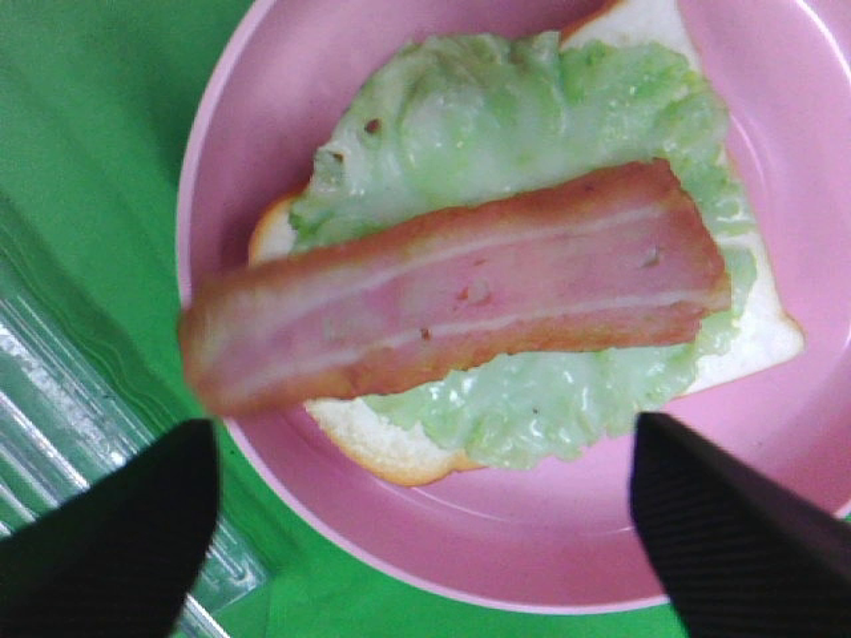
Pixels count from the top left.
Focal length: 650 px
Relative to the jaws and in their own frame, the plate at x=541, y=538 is four centimetres to the right, eight centimetres down and seven centimetres forward.
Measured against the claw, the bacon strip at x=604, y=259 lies right.
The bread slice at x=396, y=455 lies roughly eight centimetres from the fingertips.
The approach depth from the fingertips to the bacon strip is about four centimetres.
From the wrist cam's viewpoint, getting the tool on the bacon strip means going up.
